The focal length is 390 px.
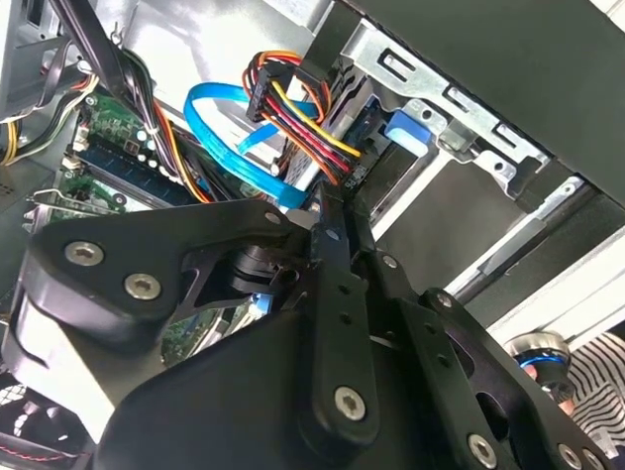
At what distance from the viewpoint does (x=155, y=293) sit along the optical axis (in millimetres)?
73

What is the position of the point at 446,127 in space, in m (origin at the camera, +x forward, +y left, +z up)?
(0.145, -0.050, 0.040)

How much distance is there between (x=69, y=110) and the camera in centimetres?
29.0

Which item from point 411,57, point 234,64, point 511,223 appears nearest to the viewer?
point 411,57

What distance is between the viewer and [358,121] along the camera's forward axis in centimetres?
15.7

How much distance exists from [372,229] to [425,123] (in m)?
0.052

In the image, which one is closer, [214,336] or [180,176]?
[180,176]

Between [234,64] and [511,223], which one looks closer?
[511,223]

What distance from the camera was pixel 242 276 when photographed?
11.2 centimetres

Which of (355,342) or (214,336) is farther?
(214,336)

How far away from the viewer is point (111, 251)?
76 millimetres

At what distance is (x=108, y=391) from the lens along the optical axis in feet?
0.211

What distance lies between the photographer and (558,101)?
12.0 cm

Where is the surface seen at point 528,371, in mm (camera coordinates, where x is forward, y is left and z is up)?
(404, -223, -141)

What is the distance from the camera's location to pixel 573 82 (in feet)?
0.383

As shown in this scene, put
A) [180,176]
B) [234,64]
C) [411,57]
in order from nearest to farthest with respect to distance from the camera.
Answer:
[411,57], [180,176], [234,64]

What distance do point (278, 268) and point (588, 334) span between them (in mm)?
440

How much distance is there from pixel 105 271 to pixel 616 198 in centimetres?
16.0

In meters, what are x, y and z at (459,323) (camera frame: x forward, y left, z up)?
(0.113, -0.042, -0.025)

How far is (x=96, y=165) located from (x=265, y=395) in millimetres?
275

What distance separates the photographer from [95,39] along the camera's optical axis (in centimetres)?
16.7

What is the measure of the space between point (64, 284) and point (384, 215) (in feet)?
0.423

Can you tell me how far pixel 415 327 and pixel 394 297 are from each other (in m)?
0.014
